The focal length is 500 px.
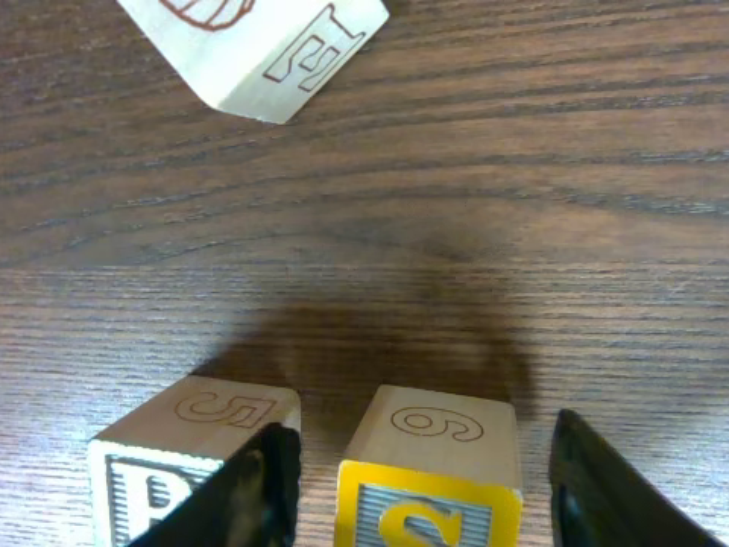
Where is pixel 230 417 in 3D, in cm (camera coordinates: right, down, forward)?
(-2.7, 2.9, 10.4)

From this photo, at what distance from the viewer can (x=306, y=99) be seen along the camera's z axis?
0.335ft

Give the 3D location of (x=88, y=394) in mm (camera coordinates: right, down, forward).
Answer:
(-71, 31, 133)

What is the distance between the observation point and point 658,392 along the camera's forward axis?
9.7 centimetres

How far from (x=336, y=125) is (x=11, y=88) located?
80 millimetres

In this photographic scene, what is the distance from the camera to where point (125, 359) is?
129mm

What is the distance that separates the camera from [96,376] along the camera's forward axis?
13.2 centimetres

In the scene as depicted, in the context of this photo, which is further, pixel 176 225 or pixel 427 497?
pixel 176 225

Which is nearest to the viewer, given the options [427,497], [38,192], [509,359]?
[427,497]

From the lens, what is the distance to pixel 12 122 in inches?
4.90

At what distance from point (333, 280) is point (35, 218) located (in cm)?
7.7

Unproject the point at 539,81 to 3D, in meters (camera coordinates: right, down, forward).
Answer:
(0.034, -0.037, 0.093)

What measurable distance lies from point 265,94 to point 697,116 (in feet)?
0.262

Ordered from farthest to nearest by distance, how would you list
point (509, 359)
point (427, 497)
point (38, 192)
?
1. point (38, 192)
2. point (509, 359)
3. point (427, 497)

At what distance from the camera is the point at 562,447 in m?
0.079

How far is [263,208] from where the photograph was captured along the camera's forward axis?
112mm

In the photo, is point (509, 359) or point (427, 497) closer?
point (427, 497)

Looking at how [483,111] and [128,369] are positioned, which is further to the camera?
[128,369]

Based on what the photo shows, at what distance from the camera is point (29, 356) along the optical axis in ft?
0.447

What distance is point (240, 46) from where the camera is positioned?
0.076 metres

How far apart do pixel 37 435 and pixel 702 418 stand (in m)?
0.165
